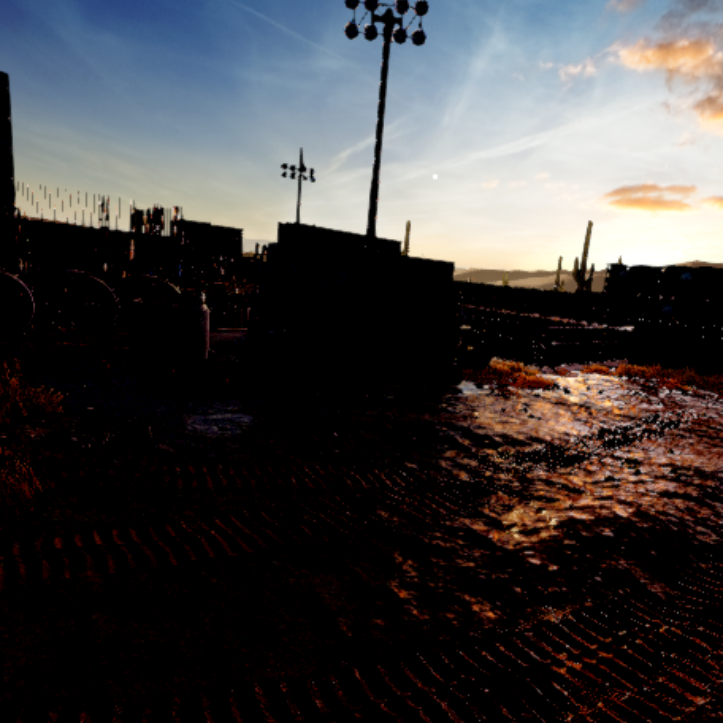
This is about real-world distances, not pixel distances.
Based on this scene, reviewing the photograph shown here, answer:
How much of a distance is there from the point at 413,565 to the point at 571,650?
56.6 inches

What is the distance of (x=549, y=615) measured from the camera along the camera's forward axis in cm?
367

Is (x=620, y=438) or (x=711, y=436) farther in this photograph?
(x=711, y=436)

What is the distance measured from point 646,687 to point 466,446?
4.26 metres

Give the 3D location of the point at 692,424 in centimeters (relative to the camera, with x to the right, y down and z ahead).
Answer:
(652, 124, 938)

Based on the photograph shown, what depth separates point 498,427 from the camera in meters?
8.11

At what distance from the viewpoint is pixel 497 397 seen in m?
10.9

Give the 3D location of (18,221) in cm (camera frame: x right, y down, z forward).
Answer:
(-2052, -841, 3309)

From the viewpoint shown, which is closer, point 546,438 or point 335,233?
point 546,438

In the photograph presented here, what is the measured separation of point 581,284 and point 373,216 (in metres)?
40.8

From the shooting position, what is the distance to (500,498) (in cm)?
568

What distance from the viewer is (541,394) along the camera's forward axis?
11.6m

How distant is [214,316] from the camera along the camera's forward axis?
1258 inches

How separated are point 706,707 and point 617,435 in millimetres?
5702

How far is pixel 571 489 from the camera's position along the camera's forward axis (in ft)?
19.5

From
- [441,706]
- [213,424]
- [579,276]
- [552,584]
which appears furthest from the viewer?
[579,276]

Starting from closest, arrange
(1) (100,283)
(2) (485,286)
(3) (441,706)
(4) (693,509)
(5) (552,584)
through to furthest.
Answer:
(3) (441,706)
(5) (552,584)
(4) (693,509)
(1) (100,283)
(2) (485,286)

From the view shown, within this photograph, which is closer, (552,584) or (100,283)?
(552,584)

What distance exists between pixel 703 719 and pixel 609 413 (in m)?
8.25

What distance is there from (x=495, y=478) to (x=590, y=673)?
10.3ft

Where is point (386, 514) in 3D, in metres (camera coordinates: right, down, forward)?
(0.27, 1.58, 5.19)

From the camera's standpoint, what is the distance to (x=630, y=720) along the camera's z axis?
290 centimetres

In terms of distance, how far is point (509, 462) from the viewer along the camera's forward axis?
6.84 meters
